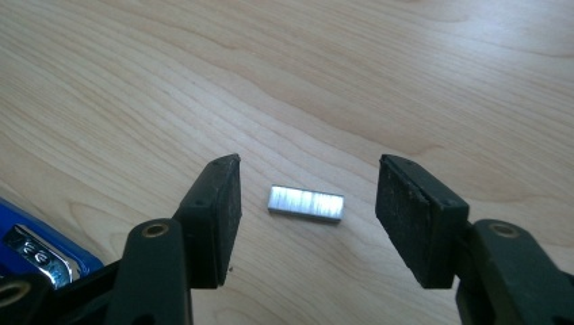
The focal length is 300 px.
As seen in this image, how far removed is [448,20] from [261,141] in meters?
0.145

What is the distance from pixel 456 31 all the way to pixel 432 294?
15.8 cm

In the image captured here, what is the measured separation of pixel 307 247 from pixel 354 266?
23mm

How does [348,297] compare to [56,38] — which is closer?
[348,297]

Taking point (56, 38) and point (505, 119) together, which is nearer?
point (505, 119)

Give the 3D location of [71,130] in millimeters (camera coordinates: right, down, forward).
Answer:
(-128, -19, 173)

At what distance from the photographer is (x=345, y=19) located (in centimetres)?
19.3

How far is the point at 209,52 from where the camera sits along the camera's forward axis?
0.189 meters

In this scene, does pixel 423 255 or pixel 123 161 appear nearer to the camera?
pixel 423 255

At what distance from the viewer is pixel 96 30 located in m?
0.201

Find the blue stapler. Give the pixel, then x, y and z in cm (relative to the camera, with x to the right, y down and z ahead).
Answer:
[41,249], at (-11.1, 4.0, 13.2)

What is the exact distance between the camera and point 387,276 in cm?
13.6

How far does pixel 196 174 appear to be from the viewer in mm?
159

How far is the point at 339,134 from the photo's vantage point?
0.537ft

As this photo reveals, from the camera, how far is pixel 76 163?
0.165 m

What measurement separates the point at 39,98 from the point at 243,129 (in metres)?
0.132

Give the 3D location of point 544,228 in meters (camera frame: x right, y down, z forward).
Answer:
(0.125, 0.032, 0.141)

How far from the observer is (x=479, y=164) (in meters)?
0.153
